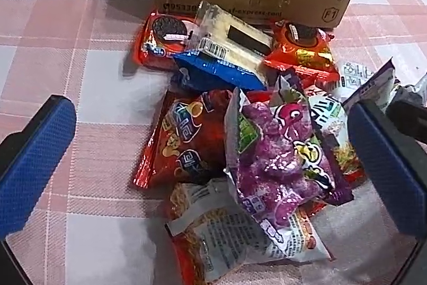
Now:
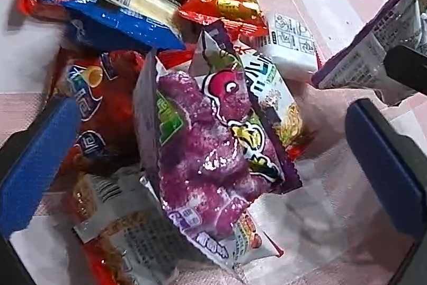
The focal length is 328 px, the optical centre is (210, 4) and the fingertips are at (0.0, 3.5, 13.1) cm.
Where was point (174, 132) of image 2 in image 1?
[250, 143]
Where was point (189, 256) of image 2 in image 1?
[255, 243]
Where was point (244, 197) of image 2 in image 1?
[299, 194]
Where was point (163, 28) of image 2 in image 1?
[251, 75]
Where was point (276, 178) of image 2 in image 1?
[327, 185]
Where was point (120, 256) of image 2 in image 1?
[200, 242]
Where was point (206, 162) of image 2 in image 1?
[272, 163]
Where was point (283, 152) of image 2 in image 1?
[337, 169]
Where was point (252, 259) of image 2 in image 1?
[308, 261]
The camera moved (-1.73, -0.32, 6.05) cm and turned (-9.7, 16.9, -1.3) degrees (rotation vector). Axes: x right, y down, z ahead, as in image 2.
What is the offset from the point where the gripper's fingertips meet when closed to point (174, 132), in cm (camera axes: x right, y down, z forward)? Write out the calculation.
Same point in image 1: (250, 143)
Lens distortion: too large to triangulate
Depth ~ 12.5 cm
Right of the camera ~ -1.4 cm
Down from the camera ~ 5.2 cm
From the fingertips = (right, down, depth) - fingertips = (-1.4, 5.2, 12.5) - (0.0, 3.5, 13.1) = (-1.4, 1.7, -0.6) cm
Between the fingers? maybe
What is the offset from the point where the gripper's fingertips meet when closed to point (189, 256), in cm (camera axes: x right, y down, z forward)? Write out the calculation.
Same point in image 1: (255, 243)
Lens distortion: significant, but it mostly cancels in the depth
Without the rotation = (255, 243) rotated by (9.7, -16.9, 1.3) degrees = (153, 167)
Disparity in y = 167 - 256 = -89 px
Pixels from centre = 167 - 4 = 163 px
Depth = (focal length * move down - pixels from centre * move ahead) / disparity = (328 * (-0.32) - 163 * 6.05) / (-89) = (-104.96 - 986.15) / (-89) = -1091.11 / (-89) = 12.3 cm
Right of the camera ~ -1.0 cm
Down from the camera ~ 12.1 cm
From the fingertips = (right, down, depth) - fingertips = (-1.0, 12.1, 12.3) - (0.0, 3.5, 13.1) = (-1.0, 8.6, -0.8) cm
Between the fingers? no
